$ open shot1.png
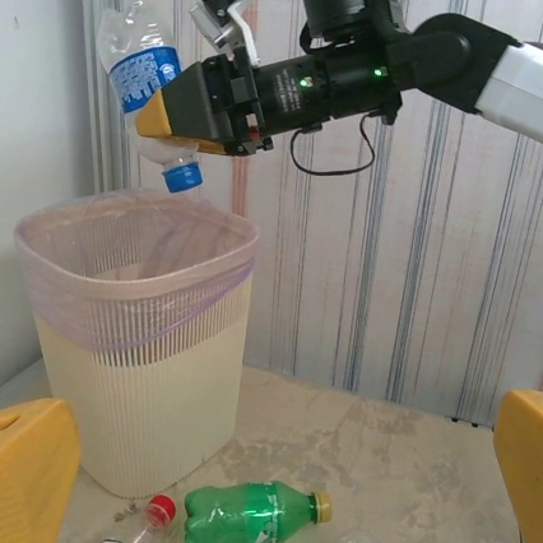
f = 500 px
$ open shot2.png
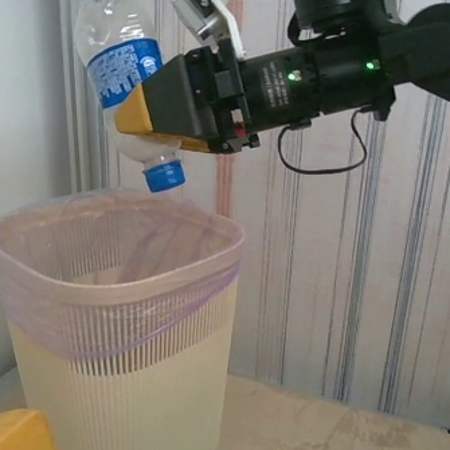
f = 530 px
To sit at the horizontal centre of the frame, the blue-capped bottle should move right.
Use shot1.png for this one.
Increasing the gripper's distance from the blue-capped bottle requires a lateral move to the right.
